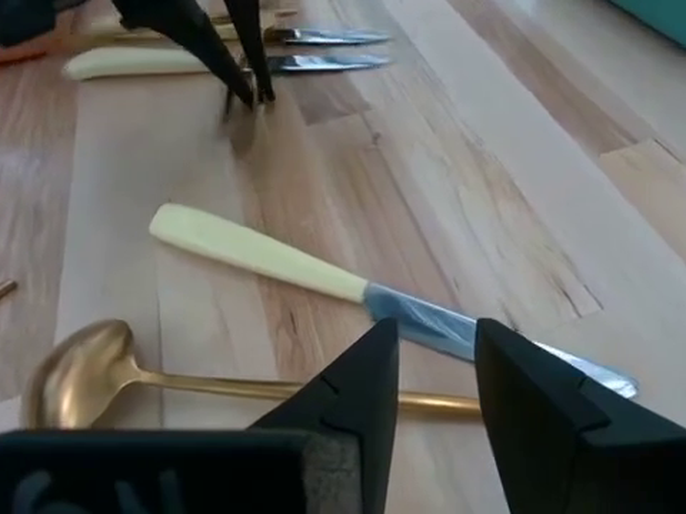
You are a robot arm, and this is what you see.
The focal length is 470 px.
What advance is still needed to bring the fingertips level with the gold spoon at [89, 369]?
about 4.8 centimeters
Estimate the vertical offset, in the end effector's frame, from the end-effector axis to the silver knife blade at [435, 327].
down: 3.6 centimeters
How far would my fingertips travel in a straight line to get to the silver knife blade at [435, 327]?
about 7.8 centimeters
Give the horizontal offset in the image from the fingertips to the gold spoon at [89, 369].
left: 12.4 centimeters
